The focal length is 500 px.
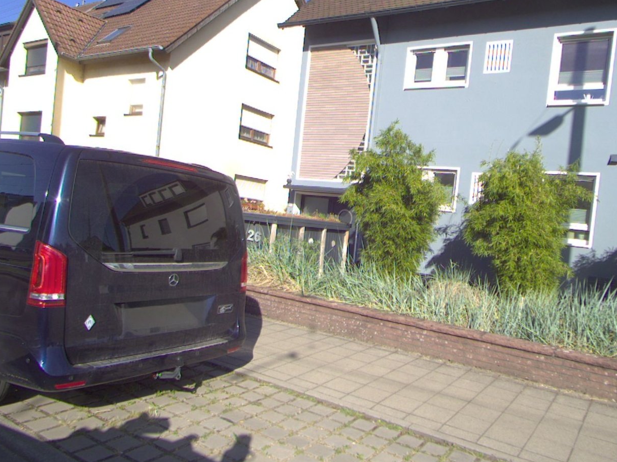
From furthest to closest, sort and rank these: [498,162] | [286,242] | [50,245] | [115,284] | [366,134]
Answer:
[366,134], [498,162], [286,242], [115,284], [50,245]

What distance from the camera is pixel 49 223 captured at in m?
3.12

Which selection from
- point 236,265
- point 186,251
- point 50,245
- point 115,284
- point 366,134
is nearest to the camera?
point 50,245

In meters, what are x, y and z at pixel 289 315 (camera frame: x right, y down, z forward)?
(-0.24, 1.11, 6.84)

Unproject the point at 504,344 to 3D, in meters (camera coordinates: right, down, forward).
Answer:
(2.08, 1.15, 5.12)

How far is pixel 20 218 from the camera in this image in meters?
3.21

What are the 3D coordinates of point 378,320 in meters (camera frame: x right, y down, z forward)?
(0.87, 1.05, 6.04)

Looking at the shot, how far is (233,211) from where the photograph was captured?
429 cm

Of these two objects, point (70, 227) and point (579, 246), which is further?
point (579, 246)

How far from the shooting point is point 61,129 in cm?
2043

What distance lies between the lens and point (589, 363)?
463cm

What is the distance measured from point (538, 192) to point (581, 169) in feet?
7.58

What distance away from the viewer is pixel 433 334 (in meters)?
5.58

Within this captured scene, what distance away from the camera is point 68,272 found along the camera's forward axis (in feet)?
10.4

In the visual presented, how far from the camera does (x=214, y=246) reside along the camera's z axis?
4.11 metres

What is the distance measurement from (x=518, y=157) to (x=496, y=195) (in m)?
0.90

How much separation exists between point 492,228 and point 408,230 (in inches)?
66.9

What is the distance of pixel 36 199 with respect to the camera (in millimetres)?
3301

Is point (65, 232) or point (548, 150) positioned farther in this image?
point (548, 150)

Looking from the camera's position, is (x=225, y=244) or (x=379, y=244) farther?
(x=379, y=244)

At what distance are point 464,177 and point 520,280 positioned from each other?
355 cm

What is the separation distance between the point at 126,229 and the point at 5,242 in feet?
2.36

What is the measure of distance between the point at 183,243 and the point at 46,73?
20009 millimetres
